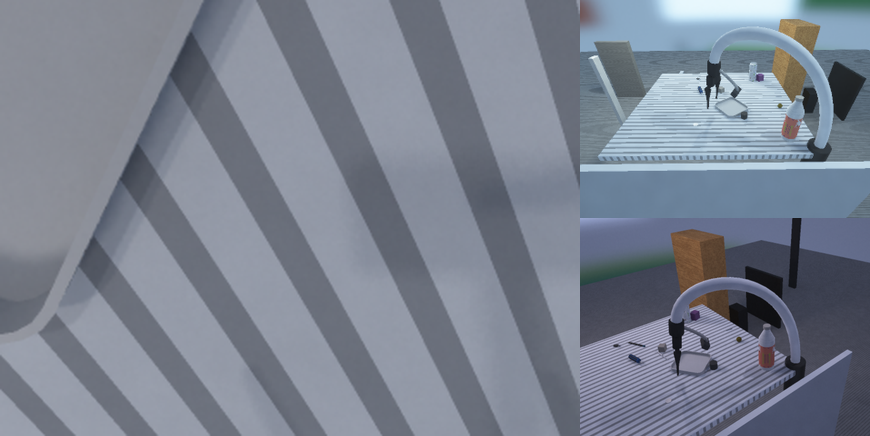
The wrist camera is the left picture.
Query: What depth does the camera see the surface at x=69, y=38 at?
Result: 18.2 centimetres
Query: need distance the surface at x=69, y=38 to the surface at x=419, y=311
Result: 12.3 centimetres
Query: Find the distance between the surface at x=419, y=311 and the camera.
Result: 22.5 centimetres
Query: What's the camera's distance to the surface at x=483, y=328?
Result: 22.6 centimetres
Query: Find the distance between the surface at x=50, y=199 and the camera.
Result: 20.9 centimetres
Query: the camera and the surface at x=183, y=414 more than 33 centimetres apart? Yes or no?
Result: no
